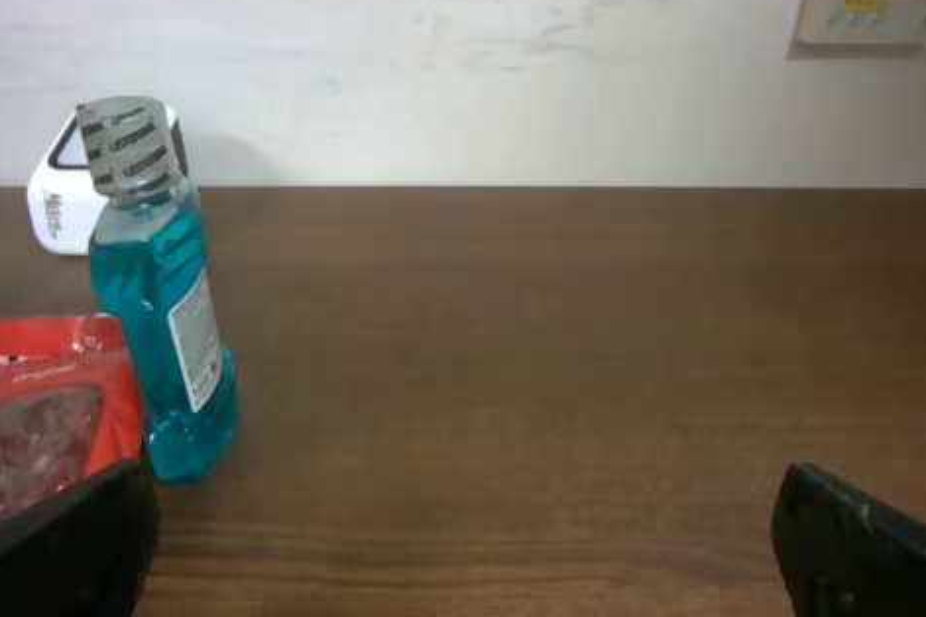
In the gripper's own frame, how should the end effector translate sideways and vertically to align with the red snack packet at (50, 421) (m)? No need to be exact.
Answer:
It's 0.19 m left and 0.12 m down in the gripper's frame.
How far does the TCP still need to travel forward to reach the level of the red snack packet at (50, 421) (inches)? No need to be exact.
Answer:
Still 6 in.
